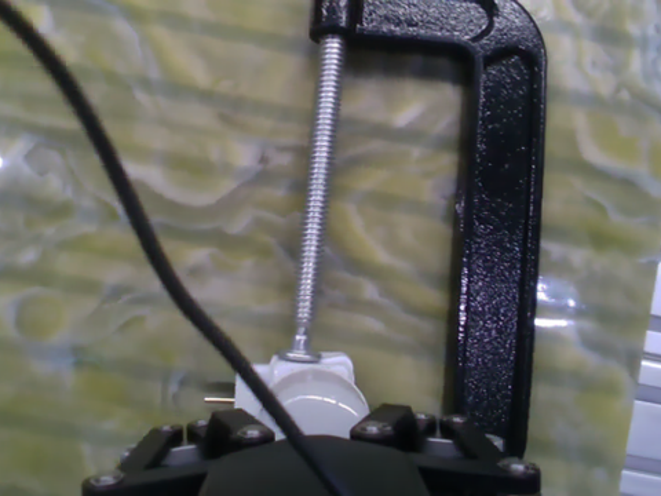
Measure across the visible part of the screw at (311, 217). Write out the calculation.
Actual size ~ 17.3 cm
Edge pixels: (299, 360), (327, 36)
Size in pixels = sqrt((327 - 299)**2 + (360 - 36)**2) = 325 px
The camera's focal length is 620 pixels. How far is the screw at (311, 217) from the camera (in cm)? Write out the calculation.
Distance from the camera = focal length * actual size / size in pixels = 620 * 17.3 / 325 = 33.0 cm
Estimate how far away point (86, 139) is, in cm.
35.4
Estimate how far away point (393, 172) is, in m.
0.354
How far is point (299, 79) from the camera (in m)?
0.356
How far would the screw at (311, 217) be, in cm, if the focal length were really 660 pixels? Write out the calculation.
Distance from the camera = focal length * actual size / size in pixels = 660 * 17.3 / 325 = 35.1 cm
